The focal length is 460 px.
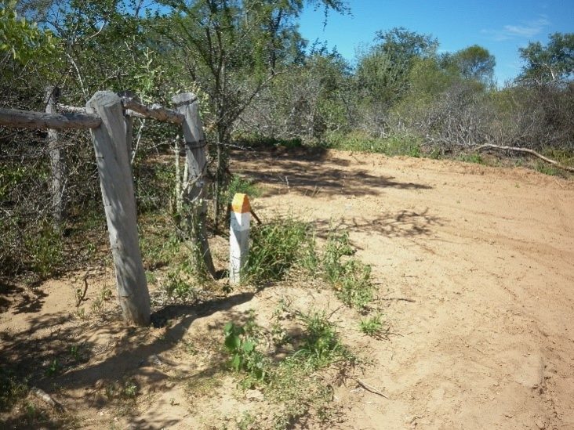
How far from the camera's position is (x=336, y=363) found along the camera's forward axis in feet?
11.2

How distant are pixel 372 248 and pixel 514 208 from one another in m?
3.45

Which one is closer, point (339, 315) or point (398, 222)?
point (339, 315)

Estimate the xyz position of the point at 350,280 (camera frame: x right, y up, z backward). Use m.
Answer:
(0.63, -0.65, -4.53)

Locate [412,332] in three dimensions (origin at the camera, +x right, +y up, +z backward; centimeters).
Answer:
(106, -100, -391)

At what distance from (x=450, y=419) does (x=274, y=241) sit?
2.45 meters

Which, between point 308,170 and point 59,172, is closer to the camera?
point 59,172

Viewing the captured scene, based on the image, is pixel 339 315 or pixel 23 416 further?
pixel 339 315

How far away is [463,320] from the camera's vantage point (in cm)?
415

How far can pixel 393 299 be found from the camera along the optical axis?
442cm

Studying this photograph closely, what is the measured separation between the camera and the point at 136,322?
11.9 ft

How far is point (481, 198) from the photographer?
26.4ft

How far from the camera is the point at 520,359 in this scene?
12.1ft

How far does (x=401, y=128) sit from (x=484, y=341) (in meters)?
10.7

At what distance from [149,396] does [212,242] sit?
2.50m

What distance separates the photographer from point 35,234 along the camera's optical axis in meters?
4.77

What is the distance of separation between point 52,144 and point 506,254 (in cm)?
547

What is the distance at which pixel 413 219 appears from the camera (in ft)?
22.1

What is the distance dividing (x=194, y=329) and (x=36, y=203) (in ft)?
8.61

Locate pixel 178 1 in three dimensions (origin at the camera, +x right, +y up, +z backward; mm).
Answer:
(-1245, 2445, -5266)

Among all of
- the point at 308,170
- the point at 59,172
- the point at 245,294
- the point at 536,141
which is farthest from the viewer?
the point at 536,141

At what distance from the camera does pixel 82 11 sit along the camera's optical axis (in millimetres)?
5738

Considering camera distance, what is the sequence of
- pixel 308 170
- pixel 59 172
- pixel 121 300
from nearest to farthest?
pixel 121 300, pixel 59 172, pixel 308 170
